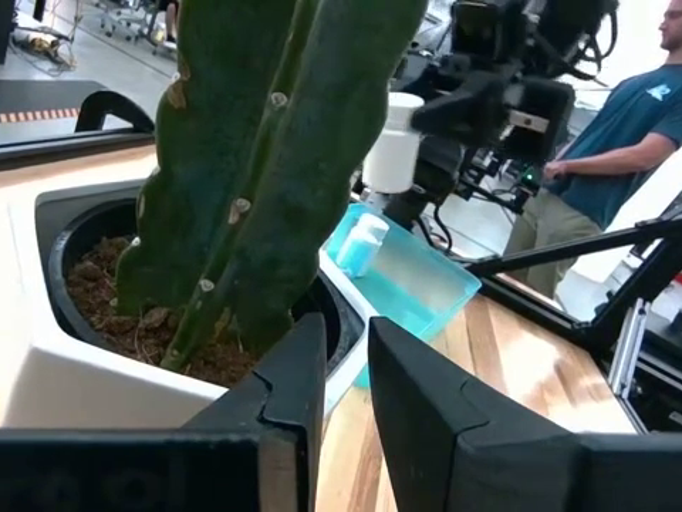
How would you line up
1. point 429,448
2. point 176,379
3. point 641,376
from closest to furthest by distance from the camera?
point 429,448 < point 176,379 < point 641,376

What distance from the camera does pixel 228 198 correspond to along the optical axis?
0.149 meters

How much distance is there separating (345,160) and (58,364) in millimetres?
101

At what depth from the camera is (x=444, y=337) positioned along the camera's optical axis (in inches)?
22.11

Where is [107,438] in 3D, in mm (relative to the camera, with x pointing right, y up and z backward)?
(-18, -14, -33)

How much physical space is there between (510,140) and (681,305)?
8.399 feet

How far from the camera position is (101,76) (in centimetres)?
332.7

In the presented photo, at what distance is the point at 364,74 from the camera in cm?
13.7

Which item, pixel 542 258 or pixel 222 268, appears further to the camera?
pixel 542 258

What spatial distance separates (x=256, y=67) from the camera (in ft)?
0.448

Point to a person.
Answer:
(647, 128)

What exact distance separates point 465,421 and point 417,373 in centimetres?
1.5

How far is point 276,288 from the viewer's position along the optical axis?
16.2cm

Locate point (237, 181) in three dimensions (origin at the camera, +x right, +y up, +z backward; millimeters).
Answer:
(-33, 24, -146)

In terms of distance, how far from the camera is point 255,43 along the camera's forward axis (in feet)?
0.440

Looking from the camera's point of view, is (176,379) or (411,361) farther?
(176,379)

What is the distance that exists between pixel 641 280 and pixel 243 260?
734mm

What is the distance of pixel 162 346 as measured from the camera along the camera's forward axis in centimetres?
15.3
